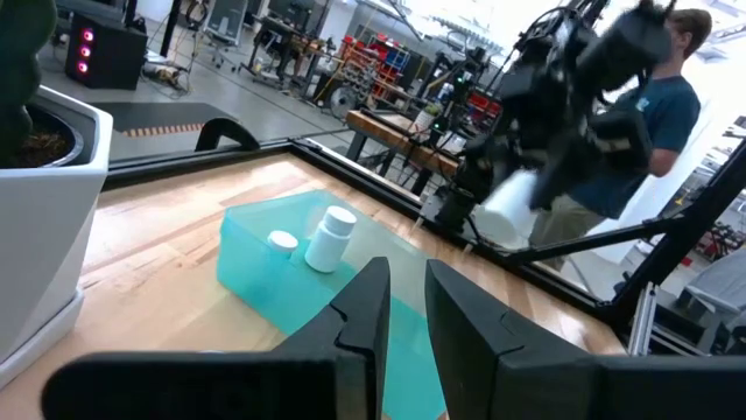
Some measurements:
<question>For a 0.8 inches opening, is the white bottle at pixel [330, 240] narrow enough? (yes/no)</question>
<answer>no</answer>
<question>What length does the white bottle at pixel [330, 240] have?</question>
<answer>approximately 3.1 inches</answer>
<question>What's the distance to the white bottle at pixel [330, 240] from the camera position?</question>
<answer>approximately 17.0 inches</answer>
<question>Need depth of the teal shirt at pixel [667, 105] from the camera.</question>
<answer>approximately 54.8 inches</answer>
